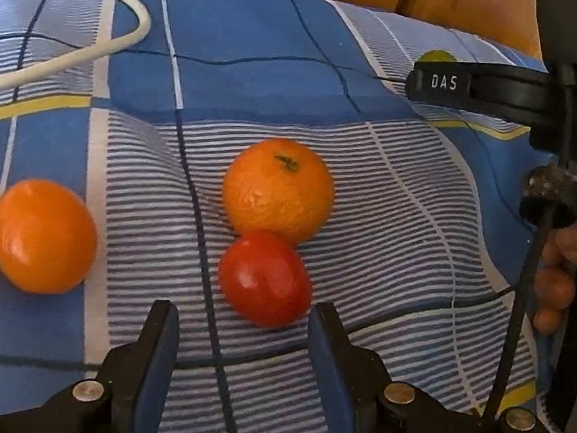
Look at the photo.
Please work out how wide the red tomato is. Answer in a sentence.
The real-world width of the red tomato is close to 2.6 cm.
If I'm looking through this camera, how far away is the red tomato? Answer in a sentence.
By my estimate, the red tomato is 12.3 cm from the camera.
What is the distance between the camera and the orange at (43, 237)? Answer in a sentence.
The z-distance from the camera to the orange at (43, 237) is 11.0 cm.
